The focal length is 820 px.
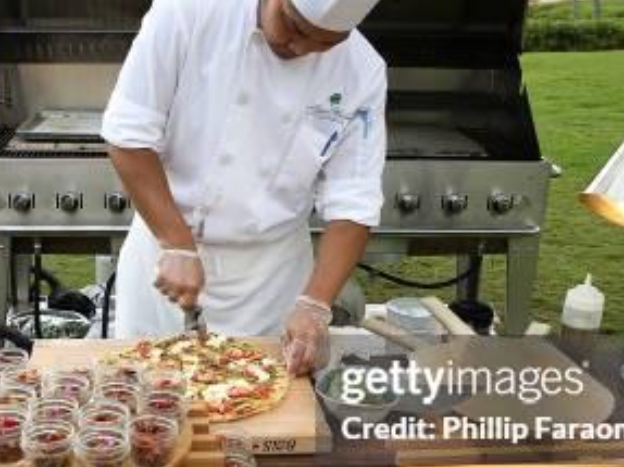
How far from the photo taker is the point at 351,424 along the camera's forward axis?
1715mm

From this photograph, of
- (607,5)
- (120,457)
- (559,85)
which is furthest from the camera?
(607,5)

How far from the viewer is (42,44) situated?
12.0 feet

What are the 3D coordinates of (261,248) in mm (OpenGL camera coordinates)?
(-154, -46, -2493)

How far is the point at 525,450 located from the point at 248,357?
1.97 ft

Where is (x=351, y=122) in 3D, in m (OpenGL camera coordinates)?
(0.10, 0.31, -2.34)

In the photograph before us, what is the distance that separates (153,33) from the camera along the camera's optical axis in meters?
2.20

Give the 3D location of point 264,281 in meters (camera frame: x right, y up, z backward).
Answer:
(-0.15, -0.15, -2.51)

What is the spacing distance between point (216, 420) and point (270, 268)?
98 cm

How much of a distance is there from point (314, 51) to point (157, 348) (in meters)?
0.87

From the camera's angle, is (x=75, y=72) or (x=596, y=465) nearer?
(x=596, y=465)

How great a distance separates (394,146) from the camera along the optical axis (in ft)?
12.0

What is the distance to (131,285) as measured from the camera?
8.36ft

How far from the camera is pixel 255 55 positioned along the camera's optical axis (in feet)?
7.33

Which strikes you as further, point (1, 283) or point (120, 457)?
point (1, 283)

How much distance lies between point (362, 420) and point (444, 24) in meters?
2.57

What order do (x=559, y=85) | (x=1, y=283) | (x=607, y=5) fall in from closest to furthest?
(x=1, y=283) → (x=559, y=85) → (x=607, y=5)

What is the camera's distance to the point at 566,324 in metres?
3.11

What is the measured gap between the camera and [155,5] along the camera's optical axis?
7.43 feet

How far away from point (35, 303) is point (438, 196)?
1.76 meters

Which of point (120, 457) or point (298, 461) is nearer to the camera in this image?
point (120, 457)

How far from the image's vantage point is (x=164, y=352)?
1.88m

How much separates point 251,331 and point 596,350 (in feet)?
3.14
